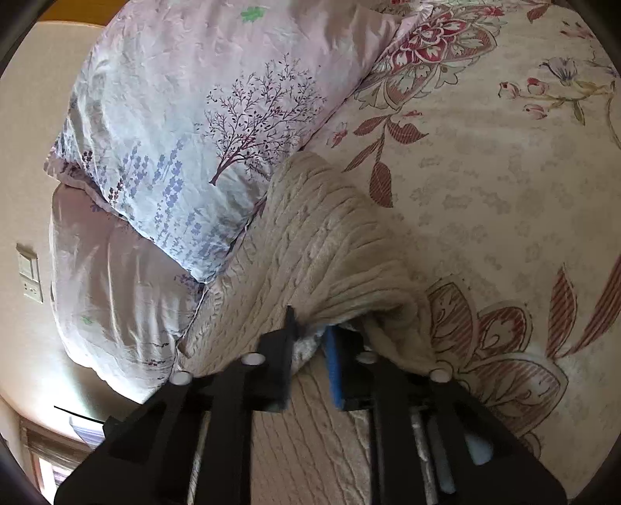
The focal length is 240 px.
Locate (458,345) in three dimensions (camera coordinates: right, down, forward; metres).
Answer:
(0.060, 0.038, 0.078)

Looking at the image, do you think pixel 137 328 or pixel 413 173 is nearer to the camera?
pixel 413 173

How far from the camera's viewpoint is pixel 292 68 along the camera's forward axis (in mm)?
160

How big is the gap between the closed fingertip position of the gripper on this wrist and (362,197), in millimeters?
78

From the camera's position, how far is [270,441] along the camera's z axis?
13.1 centimetres

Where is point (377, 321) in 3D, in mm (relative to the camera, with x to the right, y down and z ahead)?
(29, 30, 98)

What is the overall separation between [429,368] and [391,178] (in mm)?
106

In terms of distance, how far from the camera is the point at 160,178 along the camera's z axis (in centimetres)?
21.4

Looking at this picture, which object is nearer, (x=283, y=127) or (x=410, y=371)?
(x=410, y=371)

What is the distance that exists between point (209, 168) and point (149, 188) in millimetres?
86

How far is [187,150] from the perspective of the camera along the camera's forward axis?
0.645 feet

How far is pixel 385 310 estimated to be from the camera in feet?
0.316

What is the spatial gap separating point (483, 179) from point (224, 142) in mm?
203

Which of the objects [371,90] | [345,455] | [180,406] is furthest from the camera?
[371,90]

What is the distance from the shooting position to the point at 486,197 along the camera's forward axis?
0.277 feet

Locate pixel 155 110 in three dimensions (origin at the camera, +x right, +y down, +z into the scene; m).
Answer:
(-0.157, -0.144, 0.175)

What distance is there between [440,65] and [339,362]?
0.680 feet

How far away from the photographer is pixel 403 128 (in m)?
0.137

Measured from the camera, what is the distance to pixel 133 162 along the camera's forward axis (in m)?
0.207

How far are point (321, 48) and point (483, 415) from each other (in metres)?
0.251

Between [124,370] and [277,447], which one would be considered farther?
[124,370]

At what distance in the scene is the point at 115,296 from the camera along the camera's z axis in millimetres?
280

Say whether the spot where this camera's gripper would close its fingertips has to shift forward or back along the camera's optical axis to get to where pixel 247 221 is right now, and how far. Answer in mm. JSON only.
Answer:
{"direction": "forward", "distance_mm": 133}

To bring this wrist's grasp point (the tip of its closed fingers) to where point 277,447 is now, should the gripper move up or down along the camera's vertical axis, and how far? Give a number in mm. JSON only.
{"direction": "down", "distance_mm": 99}

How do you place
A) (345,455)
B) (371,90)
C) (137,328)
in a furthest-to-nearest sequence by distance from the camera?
1. (137,328)
2. (371,90)
3. (345,455)

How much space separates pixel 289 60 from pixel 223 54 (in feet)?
0.204

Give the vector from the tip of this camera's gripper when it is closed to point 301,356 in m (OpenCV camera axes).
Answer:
(-0.006, 0.024, 0.001)
